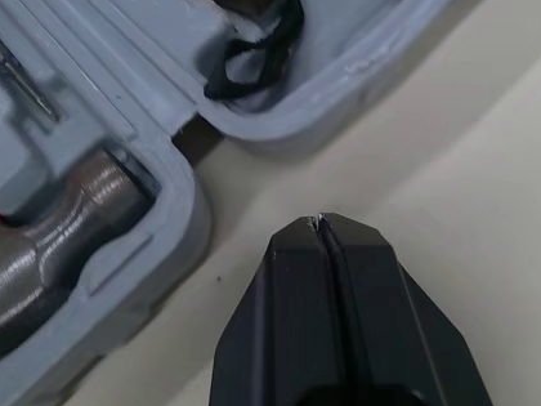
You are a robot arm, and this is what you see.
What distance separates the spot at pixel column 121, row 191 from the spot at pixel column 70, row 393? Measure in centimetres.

4.5 centimetres

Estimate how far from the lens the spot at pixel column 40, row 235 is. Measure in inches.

4.1 inches

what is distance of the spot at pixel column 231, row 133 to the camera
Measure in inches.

3.8 inches

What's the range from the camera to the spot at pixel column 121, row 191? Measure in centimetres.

10.2 centimetres

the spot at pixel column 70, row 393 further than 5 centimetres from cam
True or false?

True

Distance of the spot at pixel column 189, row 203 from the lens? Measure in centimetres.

9.6 centimetres

